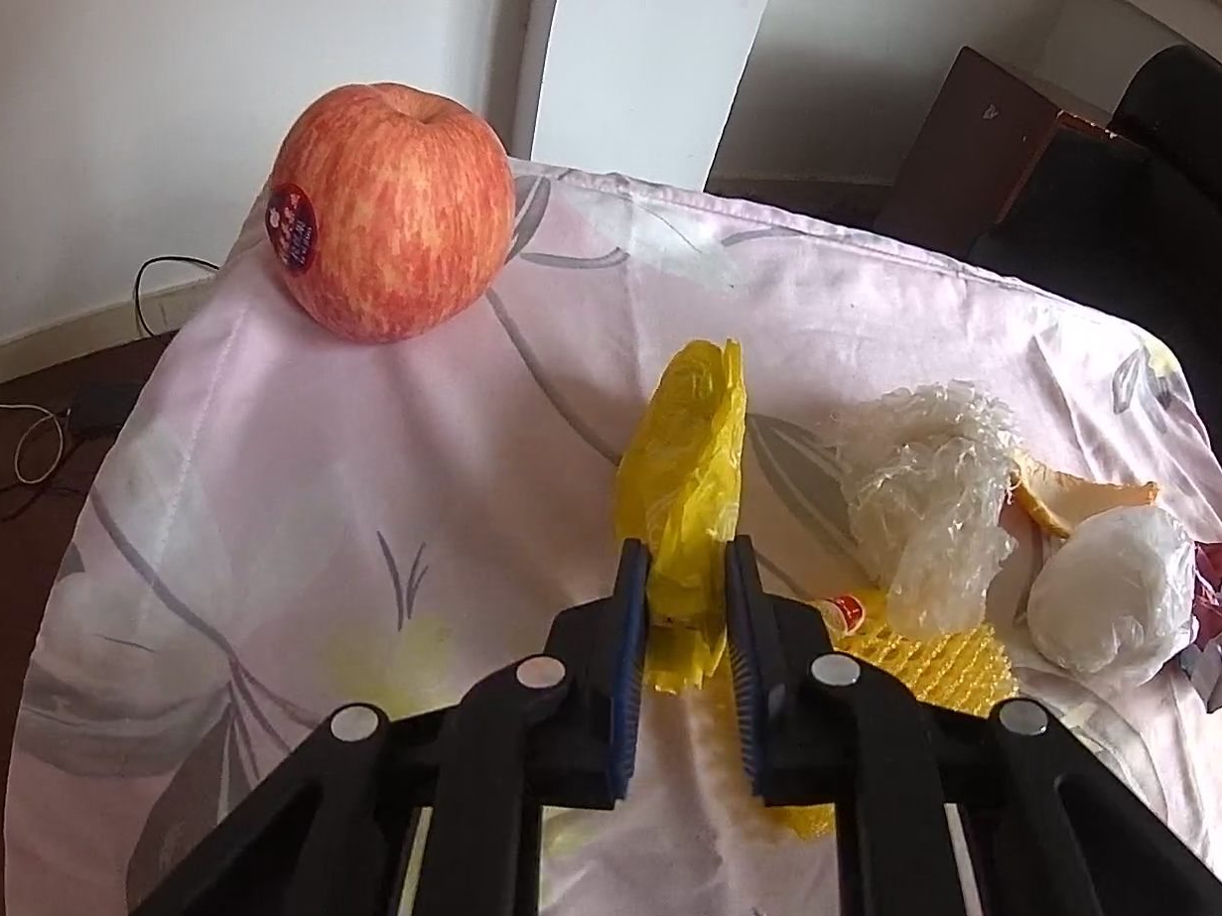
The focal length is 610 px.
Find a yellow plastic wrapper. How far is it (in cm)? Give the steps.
Pixel: (685, 453)
Opposite edges: (615, 510), (737, 518)
Span in the image = sqrt((737 - 615)^2 + (518 - 510)^2) = 122 px
Actual span: about 2.9 cm
Depth = focal length * actual span / span in the image = 610 * 2.9 / 122 = 14.5 cm
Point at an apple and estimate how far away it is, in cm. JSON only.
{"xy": [387, 220], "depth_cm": 14.2}
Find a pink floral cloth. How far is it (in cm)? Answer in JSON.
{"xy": [310, 525], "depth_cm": 13.5}
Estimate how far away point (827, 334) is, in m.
0.240
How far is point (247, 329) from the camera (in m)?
0.158
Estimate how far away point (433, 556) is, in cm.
14.2
